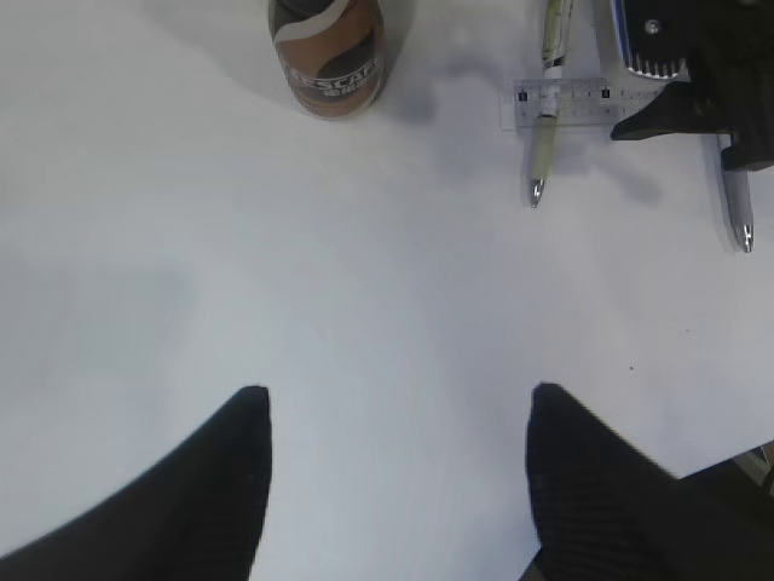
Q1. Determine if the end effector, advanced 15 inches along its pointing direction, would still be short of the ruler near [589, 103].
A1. No

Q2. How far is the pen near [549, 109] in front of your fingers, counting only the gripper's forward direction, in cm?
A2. Roughly 27.0 centimeters.

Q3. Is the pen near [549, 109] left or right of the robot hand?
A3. Pretty sure it's right.

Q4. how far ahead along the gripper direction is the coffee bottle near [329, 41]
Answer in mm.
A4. Around 188 millimeters to go.

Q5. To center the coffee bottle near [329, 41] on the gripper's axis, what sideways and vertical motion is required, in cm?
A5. Shift 3.0 centimeters left and 7.3 centimeters up.

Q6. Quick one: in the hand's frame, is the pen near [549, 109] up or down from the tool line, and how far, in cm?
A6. You'd move 3.4 centimeters up.

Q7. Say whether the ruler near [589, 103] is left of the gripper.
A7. No

